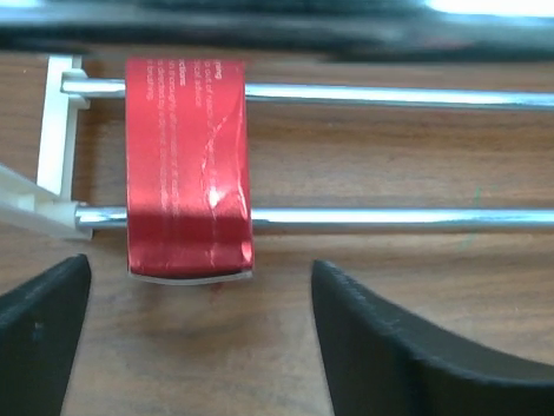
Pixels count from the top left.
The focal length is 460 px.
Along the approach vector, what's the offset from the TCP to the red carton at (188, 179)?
0.8 in
